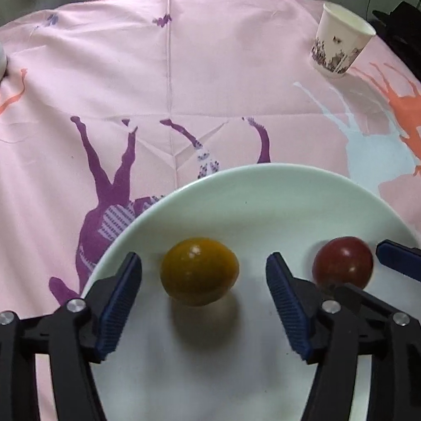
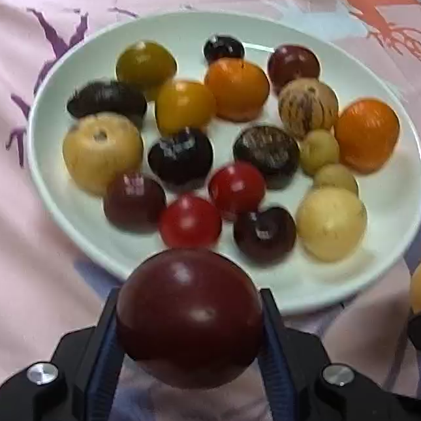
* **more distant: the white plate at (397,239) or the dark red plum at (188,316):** the white plate
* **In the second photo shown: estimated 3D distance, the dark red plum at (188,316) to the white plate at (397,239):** 6.2 inches
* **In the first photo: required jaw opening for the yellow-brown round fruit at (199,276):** 1.6 inches
